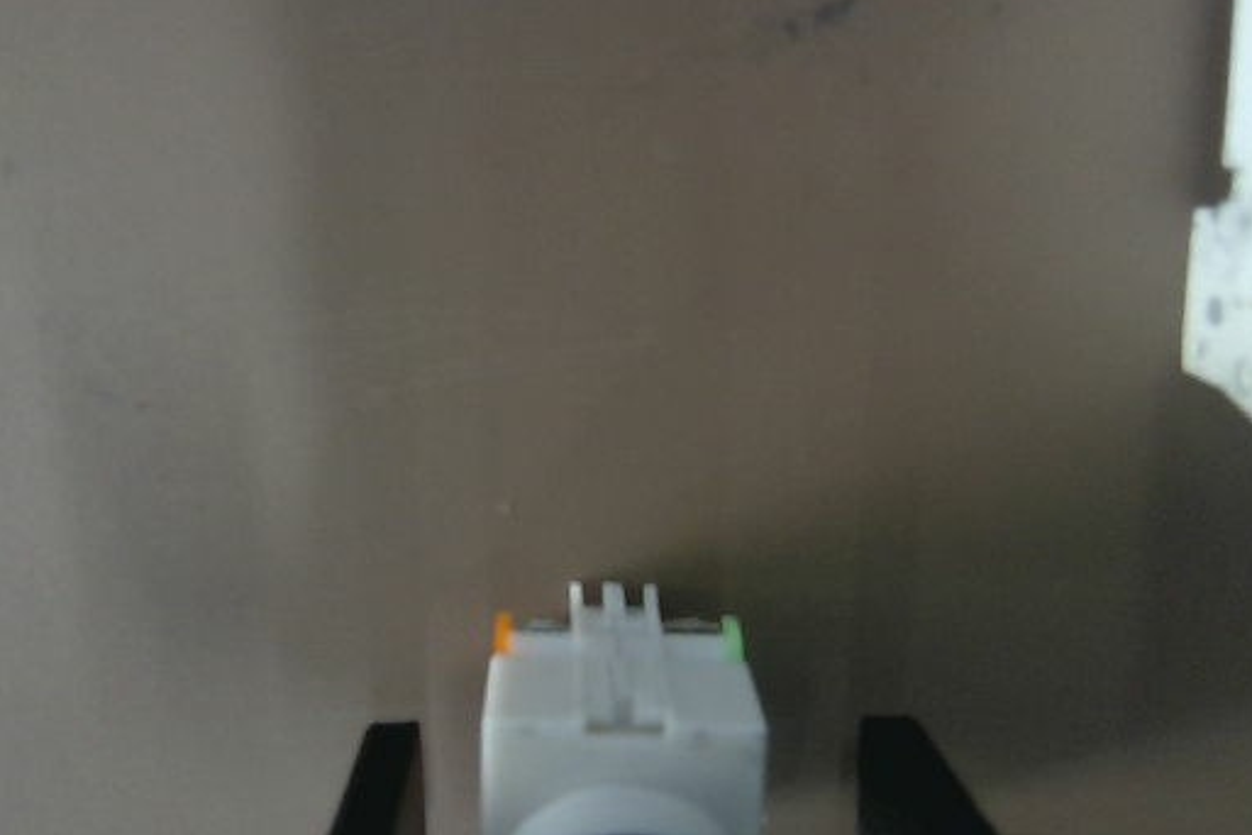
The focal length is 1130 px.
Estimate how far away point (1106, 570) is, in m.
0.15
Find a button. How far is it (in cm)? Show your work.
Position in the image: (621, 726)
Opposite edges: (479, 767), (765, 767)
Apparent span = 765 - 479 = 286 px
Real span ≈ 3.0 cm
Depth = focal length * real span / apparent span = 1130 * 3.0 / 286 = 11.9 cm
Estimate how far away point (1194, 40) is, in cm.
13.3
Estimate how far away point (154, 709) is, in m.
0.15
